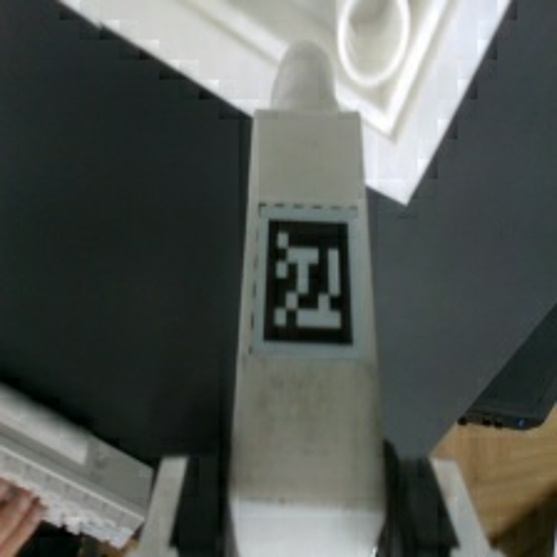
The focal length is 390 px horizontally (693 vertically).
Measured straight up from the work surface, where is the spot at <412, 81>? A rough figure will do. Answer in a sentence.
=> Its height is 29 mm.
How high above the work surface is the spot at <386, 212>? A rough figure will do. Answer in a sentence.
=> It's 0 mm up.
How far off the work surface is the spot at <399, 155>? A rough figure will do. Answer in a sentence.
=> It's 29 mm up.
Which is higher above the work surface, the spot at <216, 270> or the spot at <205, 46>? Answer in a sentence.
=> The spot at <205, 46> is higher.
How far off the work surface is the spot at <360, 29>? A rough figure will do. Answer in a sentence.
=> It's 17 mm up.
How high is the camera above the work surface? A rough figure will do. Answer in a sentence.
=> The camera is at 197 mm.
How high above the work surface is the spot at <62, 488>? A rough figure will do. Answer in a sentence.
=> It's 36 mm up.
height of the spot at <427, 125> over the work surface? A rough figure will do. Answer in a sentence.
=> It's 30 mm up.
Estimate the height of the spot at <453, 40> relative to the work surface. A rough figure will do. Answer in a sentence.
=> Its height is 29 mm.
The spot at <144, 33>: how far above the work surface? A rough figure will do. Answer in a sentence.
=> Its height is 29 mm.
